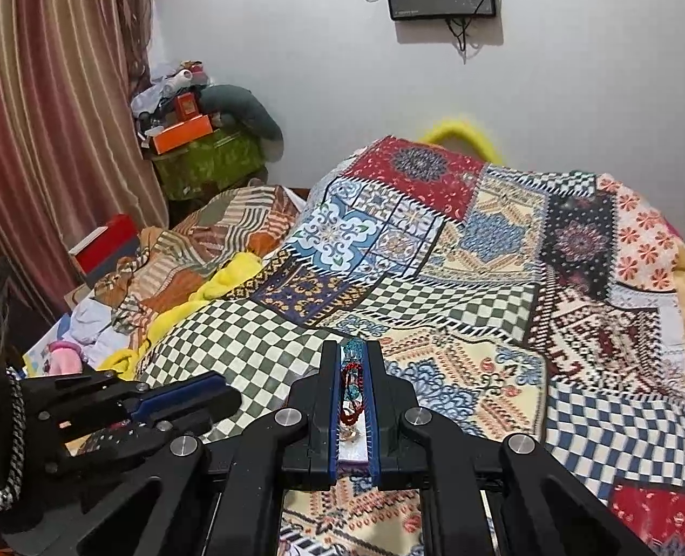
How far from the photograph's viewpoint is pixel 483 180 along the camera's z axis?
59.0 centimetres

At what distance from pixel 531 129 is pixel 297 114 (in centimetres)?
107.4

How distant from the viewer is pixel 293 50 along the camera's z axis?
4.153 ft

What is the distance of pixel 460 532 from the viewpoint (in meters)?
0.04

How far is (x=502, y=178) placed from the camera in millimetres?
583

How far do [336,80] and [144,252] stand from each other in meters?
1.05

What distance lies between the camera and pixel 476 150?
1.19 meters

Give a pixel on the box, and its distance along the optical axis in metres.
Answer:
(354, 453), 0.222 metres

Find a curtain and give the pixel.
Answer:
(20, 129)

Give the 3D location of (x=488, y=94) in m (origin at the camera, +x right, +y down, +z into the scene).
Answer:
(0.552, -0.694, 1.038)

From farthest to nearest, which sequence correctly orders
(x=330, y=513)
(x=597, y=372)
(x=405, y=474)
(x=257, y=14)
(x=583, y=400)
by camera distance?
(x=257, y=14)
(x=597, y=372)
(x=583, y=400)
(x=330, y=513)
(x=405, y=474)

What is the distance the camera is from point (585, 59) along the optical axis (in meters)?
0.74

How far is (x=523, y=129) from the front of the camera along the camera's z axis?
1.05 m

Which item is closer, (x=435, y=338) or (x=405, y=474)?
(x=405, y=474)

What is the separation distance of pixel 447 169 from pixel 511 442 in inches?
24.97

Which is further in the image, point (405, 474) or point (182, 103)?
point (182, 103)

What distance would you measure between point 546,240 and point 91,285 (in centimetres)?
136.4

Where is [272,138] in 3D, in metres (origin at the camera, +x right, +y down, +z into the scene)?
(-0.369, -0.727, 1.615)

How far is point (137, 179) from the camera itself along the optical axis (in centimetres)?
150.7
